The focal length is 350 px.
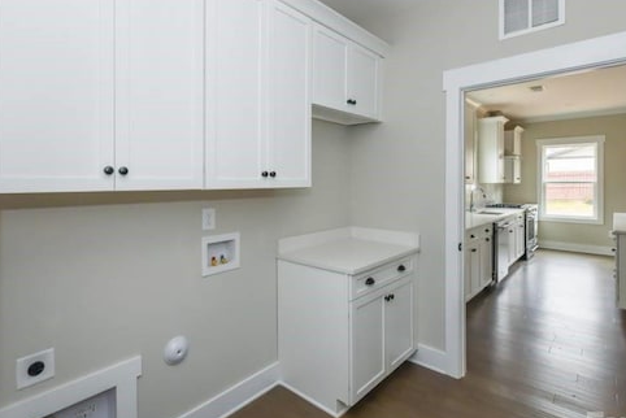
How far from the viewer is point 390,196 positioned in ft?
8.96

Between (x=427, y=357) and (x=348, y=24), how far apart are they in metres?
2.40

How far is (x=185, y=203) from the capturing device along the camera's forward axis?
1809 millimetres

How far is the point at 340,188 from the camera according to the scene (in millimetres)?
2878

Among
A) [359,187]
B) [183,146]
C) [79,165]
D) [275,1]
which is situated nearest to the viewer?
[79,165]

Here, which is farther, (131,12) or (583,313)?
(583,313)

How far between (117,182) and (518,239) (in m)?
5.90

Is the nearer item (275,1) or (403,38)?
(275,1)

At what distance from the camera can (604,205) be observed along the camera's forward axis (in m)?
6.34

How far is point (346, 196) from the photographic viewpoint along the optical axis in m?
2.94

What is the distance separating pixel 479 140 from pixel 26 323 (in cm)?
592

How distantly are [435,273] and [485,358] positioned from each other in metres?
0.82

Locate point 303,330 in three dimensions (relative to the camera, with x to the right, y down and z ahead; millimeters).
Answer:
(-64, 770, 2198)

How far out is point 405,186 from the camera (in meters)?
2.64

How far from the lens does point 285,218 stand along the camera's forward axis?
7.84ft

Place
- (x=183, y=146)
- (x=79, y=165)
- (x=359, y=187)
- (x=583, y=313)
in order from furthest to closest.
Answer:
(x=583, y=313), (x=359, y=187), (x=183, y=146), (x=79, y=165)

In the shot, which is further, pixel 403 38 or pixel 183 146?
pixel 403 38

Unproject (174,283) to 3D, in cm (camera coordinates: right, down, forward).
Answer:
(-71, 38, 176)

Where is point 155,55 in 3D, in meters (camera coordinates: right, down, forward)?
(-0.63, -0.61, 1.37)

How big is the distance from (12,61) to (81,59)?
7.6 inches

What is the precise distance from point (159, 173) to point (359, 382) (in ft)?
5.20

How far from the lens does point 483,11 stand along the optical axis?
7.48 ft

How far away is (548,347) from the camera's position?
2.86 meters
